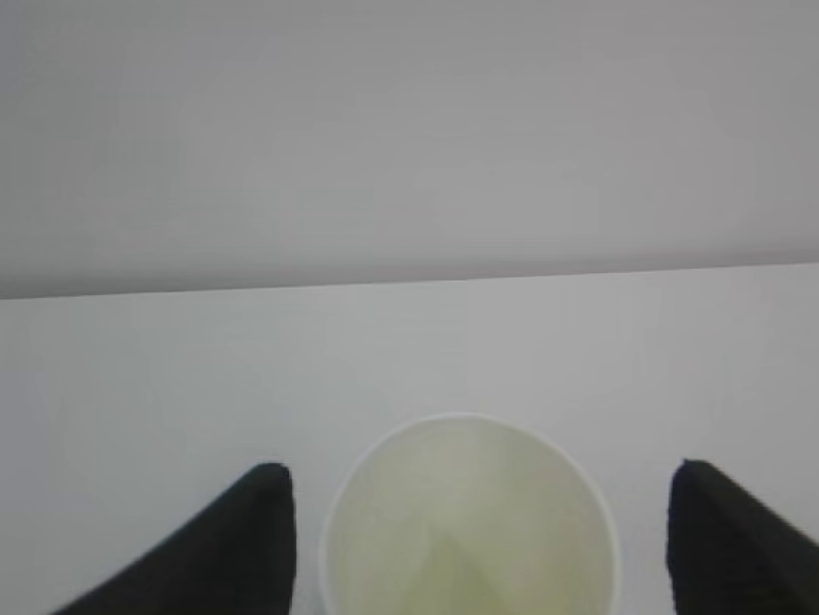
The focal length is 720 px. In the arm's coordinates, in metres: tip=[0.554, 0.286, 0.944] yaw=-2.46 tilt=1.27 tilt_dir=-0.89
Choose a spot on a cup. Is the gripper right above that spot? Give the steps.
Cup: pixel (467, 563)
Where the gripper would land: below the image
Error right in the image: about 0.002 m
Error up in the image: about 0.080 m
Image right, in the arm's axes = (cos(yaw), sin(yaw)) = (cos(-2.46), sin(-2.46)) = (-0.777, -0.630)
Image up, in the arm's axes = (-sin(yaw), cos(yaw)) = (0.630, -0.777)
Move = error right * image right + error up * image up = 0.002 * (-0.777, -0.630) + 0.080 * (0.630, -0.777) = (0.049, -0.063) m
Goal = tip + move = (0.554, 0.286) + (0.049, -0.063) = (0.603, 0.223) m
Length of the move = sqrt(0.049^2 + (-0.063)^2) = 0.080 m
Lined up (within 0.02 m)? 0.080 >= 0.02, so no
